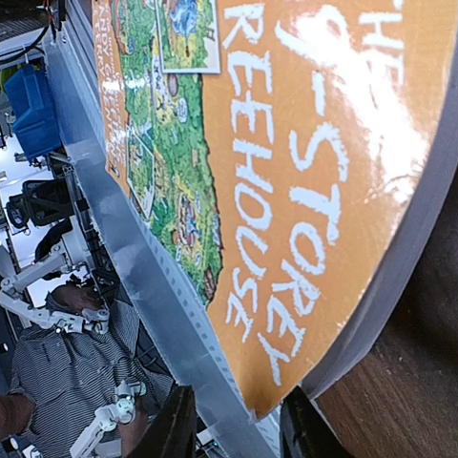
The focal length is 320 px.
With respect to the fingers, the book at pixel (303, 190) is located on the right.
